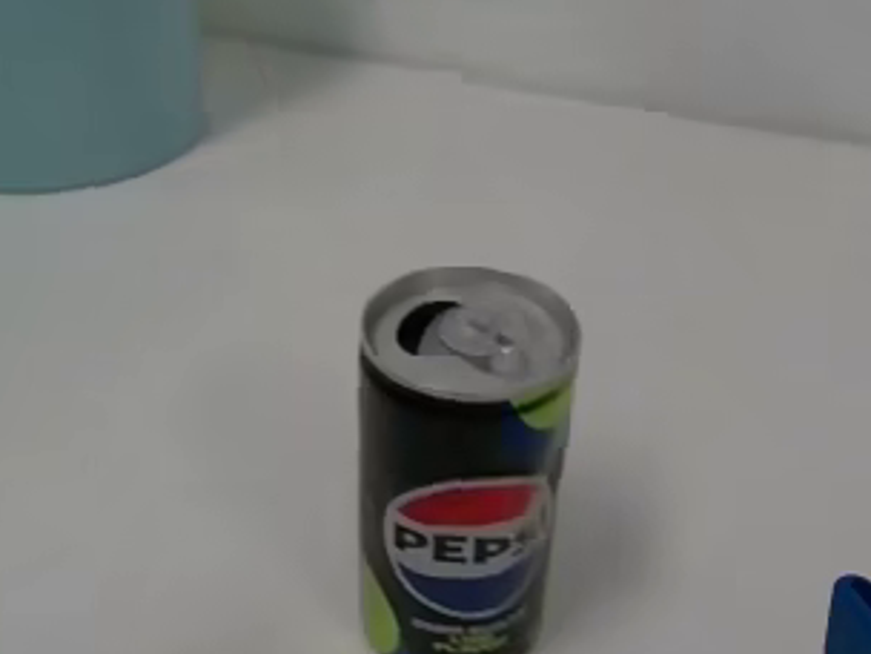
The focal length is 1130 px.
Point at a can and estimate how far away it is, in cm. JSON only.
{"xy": [459, 405], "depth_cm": 24.7}
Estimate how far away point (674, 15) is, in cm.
59.7
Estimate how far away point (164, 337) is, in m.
0.43
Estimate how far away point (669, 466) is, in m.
0.38
